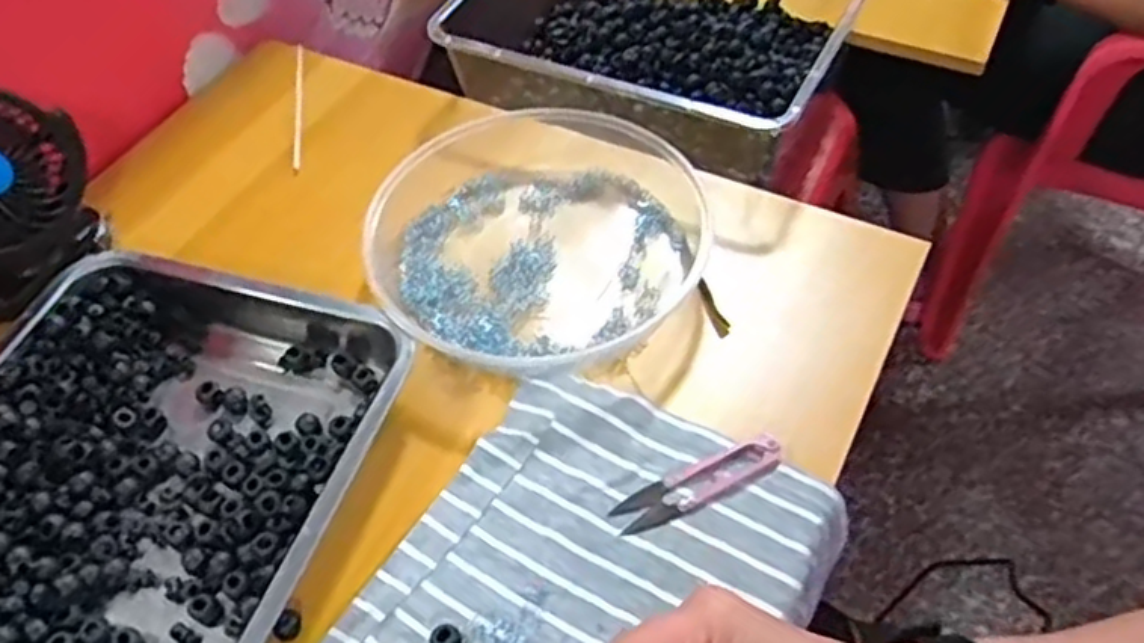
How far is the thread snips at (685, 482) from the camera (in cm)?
51.7
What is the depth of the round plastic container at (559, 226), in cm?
62.7
